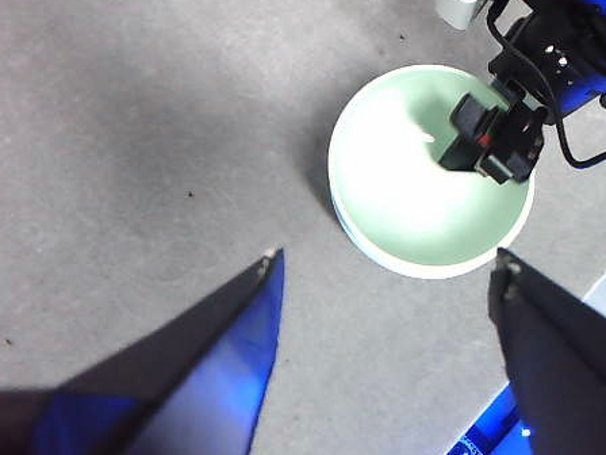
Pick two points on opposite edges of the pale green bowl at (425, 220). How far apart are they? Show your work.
Physical size ≈ 15.1 cm
Opposite edges: (390, 72), (460, 274)
Size in pixels = √((460 − 390)² + (274 − 72)²) = 214 px
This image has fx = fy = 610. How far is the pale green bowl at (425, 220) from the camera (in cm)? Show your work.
Distance from the camera = focal length × physical size / size in pixels = 610 × 15.1 / 214 = 43.0 cm
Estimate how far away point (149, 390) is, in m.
0.077
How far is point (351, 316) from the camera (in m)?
0.443
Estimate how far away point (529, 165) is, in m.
0.386
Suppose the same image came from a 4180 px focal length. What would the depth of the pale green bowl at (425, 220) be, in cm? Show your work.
Distance from the camera = focal length × physical size / size in pixels = 4180 × 15.1 / 214 = 294.9 cm
